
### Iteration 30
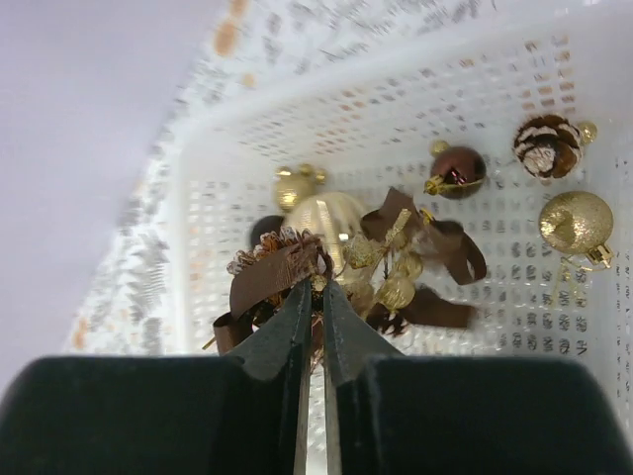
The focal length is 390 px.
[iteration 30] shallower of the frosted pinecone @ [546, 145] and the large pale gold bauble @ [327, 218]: the frosted pinecone

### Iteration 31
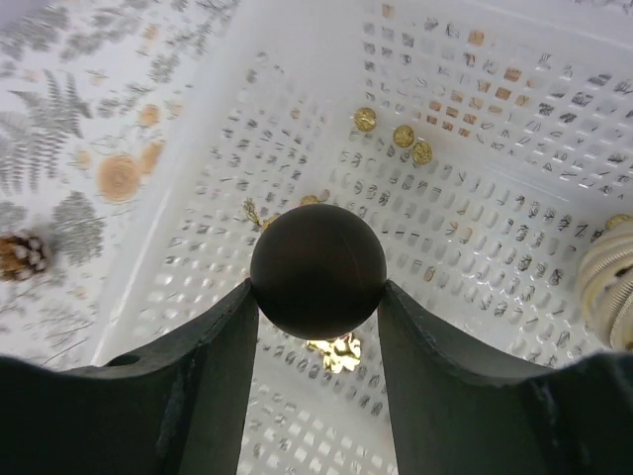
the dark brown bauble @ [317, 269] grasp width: 0.047 m
